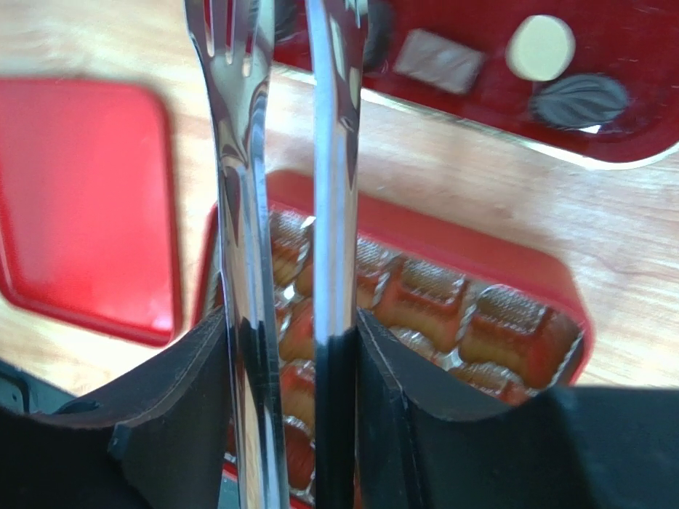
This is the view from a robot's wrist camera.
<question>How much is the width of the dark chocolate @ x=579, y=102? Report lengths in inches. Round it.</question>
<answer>Roughly 1 inch.</answer>
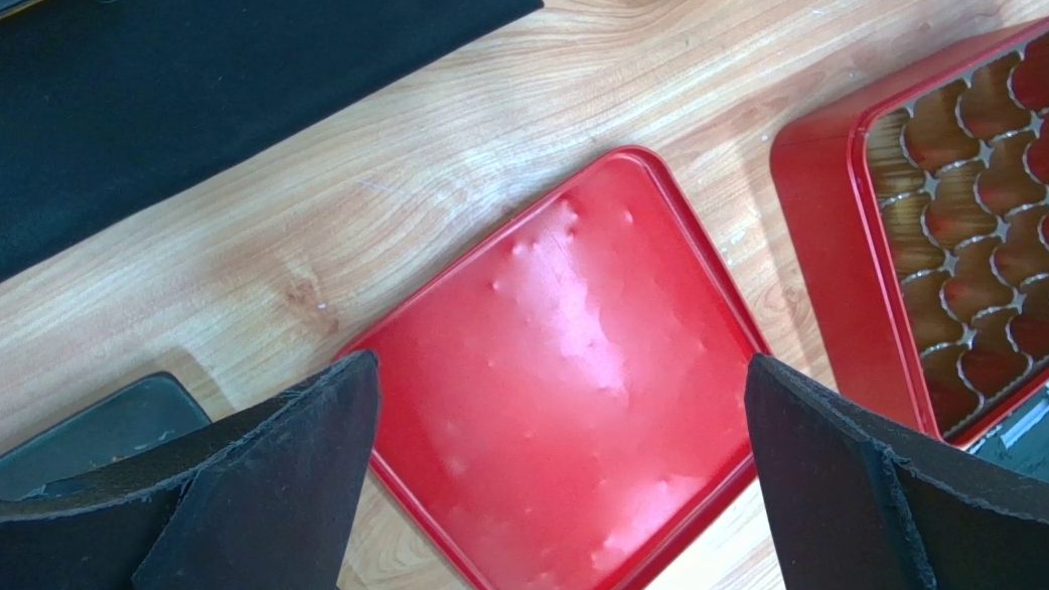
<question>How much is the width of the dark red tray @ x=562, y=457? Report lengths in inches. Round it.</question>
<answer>Roughly 7 inches.</answer>
